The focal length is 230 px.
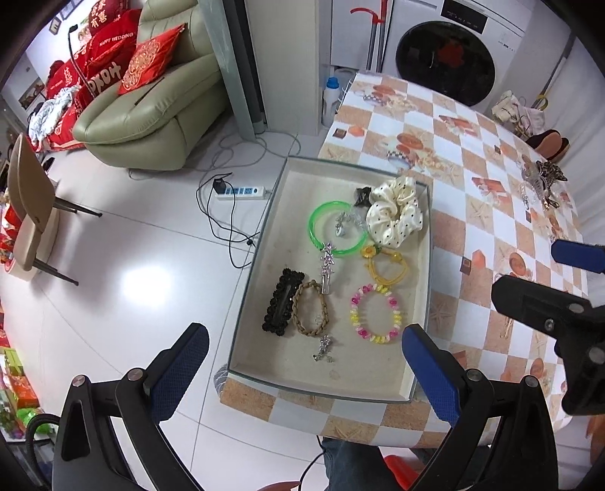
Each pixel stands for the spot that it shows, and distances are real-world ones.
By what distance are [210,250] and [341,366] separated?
0.803 metres

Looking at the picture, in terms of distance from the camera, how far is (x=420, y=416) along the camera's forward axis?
0.222 m

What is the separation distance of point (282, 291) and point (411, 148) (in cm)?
33.4

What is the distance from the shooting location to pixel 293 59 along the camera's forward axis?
2.205 ft

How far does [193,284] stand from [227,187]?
455 mm

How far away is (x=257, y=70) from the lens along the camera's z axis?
2.445ft

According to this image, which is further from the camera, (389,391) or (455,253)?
(455,253)

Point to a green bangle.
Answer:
(337, 229)

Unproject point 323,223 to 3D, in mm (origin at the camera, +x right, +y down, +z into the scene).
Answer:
(25, -46, 306)

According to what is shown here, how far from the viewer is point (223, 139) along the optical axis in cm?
110.0

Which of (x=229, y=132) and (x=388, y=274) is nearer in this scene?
(x=388, y=274)

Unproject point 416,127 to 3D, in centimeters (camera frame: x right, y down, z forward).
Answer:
(22.3, -26.0, 37.4)

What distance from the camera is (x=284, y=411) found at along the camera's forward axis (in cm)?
23.3

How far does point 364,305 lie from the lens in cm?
27.1

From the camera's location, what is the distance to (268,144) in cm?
107.4

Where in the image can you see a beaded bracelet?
(376, 314)

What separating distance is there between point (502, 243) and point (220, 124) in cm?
141.6

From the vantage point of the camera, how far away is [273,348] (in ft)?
0.844

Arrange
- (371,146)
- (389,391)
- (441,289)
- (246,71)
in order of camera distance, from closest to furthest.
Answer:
(389,391), (441,289), (371,146), (246,71)

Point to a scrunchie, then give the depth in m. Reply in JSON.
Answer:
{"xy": [396, 212], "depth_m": 0.292}
